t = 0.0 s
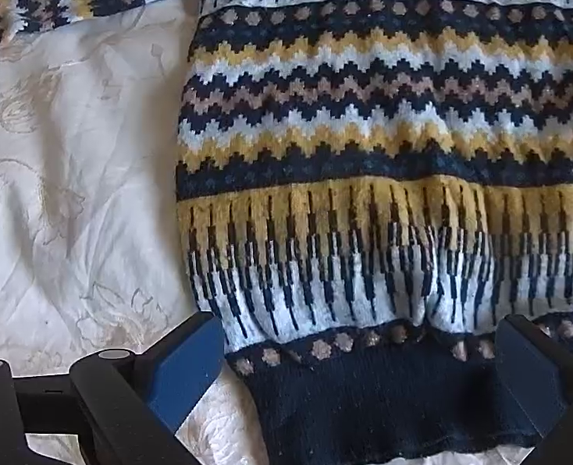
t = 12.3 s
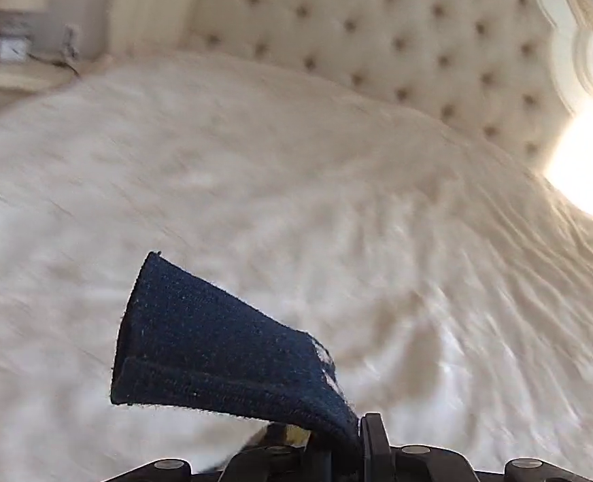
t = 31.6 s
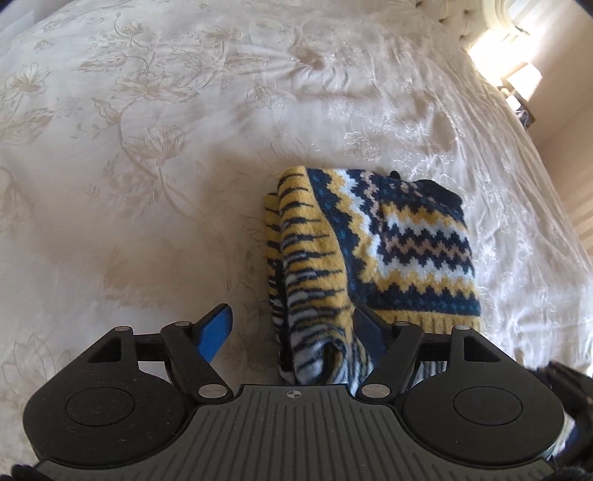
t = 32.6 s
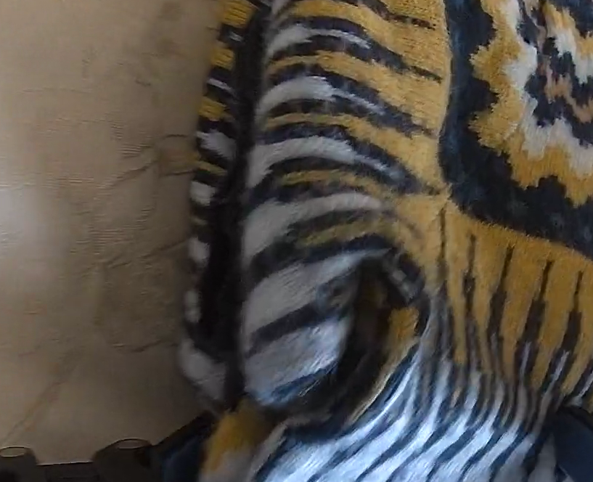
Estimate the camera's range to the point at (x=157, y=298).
124 millimetres
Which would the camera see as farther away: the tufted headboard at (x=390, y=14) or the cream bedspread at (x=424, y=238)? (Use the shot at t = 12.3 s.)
the tufted headboard
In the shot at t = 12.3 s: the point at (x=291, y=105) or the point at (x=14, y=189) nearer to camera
the point at (x=14, y=189)
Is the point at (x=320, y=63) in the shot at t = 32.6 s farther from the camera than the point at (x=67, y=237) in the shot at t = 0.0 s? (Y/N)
N
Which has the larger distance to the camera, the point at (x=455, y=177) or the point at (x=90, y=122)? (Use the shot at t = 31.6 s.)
the point at (x=455, y=177)
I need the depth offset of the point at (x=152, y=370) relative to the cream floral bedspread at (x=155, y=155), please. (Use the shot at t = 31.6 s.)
-55 millimetres
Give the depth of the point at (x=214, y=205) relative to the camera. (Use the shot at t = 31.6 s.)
207 millimetres
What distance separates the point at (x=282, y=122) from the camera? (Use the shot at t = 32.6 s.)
100 millimetres
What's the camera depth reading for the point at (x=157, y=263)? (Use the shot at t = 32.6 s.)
125 millimetres
